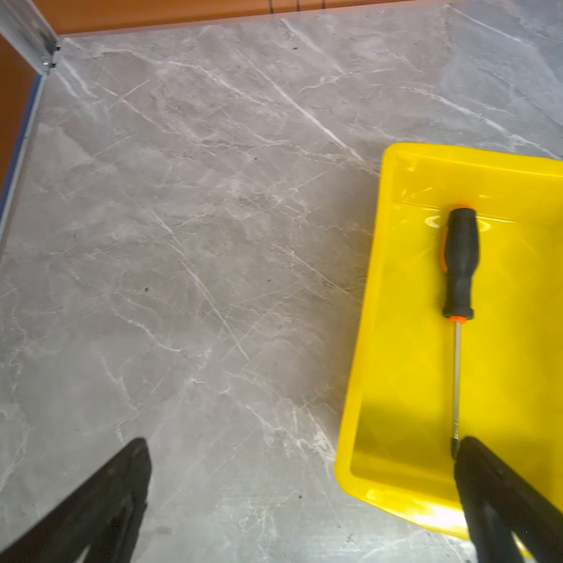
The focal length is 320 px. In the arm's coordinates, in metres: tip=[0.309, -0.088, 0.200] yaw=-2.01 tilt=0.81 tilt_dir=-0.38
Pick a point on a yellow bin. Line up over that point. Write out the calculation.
Yellow bin: at (551, 399)
Spot straight below the gripper: (317, 420)
Gap right in the picture: about 0.190 m
Gap up in the picture: about 0.014 m
Picture right, in the arm's axes = (cos(yaw), sin(yaw)) = (cos(-2.01), sin(-2.01)) = (-0.425, -0.905)
Picture up, in the arm's axes = (-sin(yaw), cos(yaw)) = (0.905, -0.425)
Move = gap right * picture right + gap up * picture up = 0.190 * (-0.425, -0.905) + 0.014 * (0.905, -0.425) = (-0.068, -0.178) m
New position = tip + move = (0.309, -0.088) + (-0.068, -0.178) = (0.241, -0.266) m
Distance to move = sqrt((-0.068)^2 + (-0.178)^2) = 0.191 m
Lined up to begin with (within 0.02 m)? 0.191 >= 0.02, so no
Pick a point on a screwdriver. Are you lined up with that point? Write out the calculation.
Screwdriver: at (461, 237)
Spot straight below the gripper: (317, 420)
Gap right in the picture: about 0.128 m
Gap up in the picture: about 0.139 m
Picture right, in the arm's axes = (cos(yaw), sin(yaw)) = (cos(-2.01), sin(-2.01)) = (-0.425, -0.905)
Picture up, in the arm's axes = (-sin(yaw), cos(yaw)) = (0.905, -0.425)
Move = gap right * picture right + gap up * picture up = 0.128 * (-0.425, -0.905) + 0.139 * (0.905, -0.425) = (0.071, -0.175) m
New position = tip + move = (0.309, -0.088) + (0.071, -0.175) = (0.380, -0.263) m
Distance to move = sqrt(0.071^2 + (-0.175)^2) = 0.189 m
Lined up (within 0.02 m)? 0.189 >= 0.02, so no
